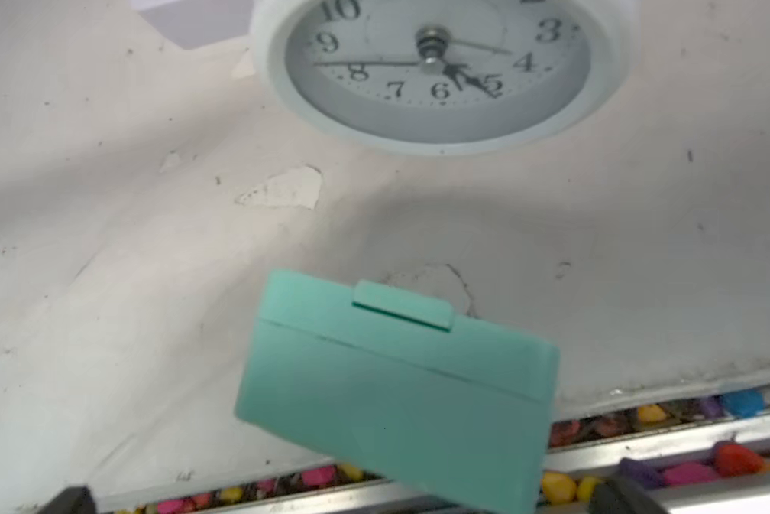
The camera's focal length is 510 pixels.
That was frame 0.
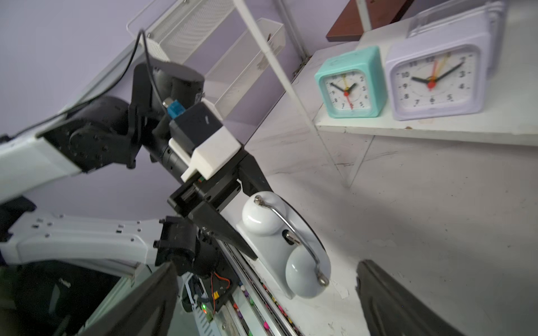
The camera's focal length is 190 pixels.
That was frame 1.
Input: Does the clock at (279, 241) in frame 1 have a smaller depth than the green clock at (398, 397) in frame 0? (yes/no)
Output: no
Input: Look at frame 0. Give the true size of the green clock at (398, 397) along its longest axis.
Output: ~6.5 centimeters
